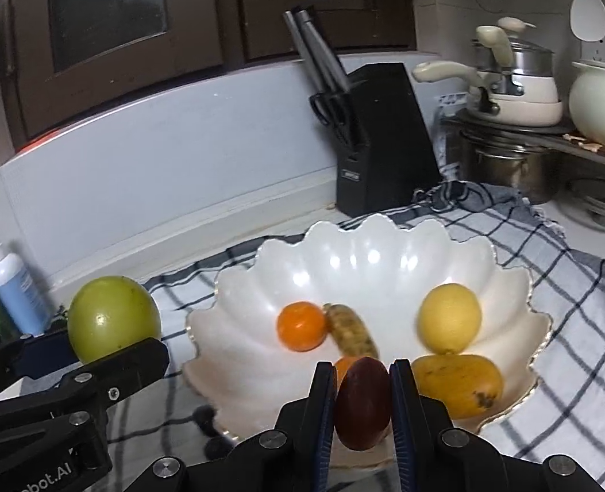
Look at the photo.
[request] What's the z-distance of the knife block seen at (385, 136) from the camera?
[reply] 47.6 cm.
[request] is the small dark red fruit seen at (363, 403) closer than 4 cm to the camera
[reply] No.
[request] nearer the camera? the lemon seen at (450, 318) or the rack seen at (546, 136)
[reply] The lemon.
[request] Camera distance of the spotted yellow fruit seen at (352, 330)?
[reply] 28.6 cm.
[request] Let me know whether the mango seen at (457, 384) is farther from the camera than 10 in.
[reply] No.
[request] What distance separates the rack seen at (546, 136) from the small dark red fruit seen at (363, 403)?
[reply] 52.6 cm.
